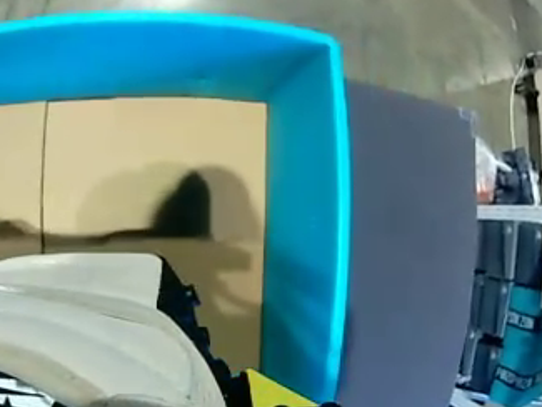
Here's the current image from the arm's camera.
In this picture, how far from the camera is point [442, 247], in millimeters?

419 millimetres

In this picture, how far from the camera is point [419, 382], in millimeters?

406 millimetres

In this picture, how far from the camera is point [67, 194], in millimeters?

279 millimetres

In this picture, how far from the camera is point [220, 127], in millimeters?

326 millimetres

